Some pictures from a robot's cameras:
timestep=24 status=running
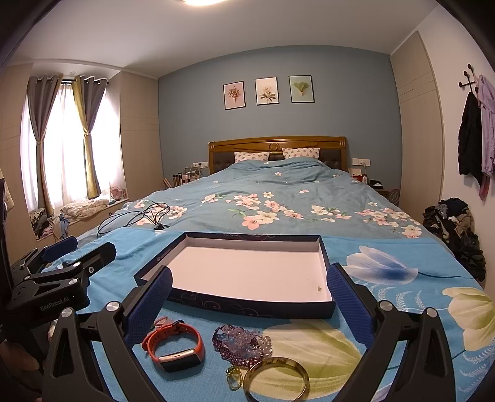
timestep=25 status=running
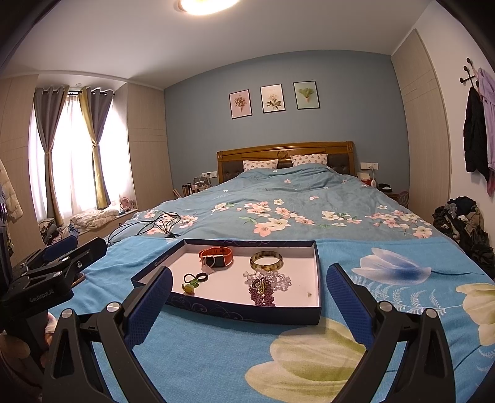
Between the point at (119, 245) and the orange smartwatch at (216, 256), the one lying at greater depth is the point at (119, 245).
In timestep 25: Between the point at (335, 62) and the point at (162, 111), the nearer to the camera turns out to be the point at (335, 62).
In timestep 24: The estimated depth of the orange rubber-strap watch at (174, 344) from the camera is 17 cm.
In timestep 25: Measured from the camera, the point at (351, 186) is 139 cm away.
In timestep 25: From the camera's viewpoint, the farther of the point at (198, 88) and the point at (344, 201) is the point at (198, 88).
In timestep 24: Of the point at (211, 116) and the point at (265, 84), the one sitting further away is the point at (211, 116).
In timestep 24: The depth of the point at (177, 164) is 278 cm.
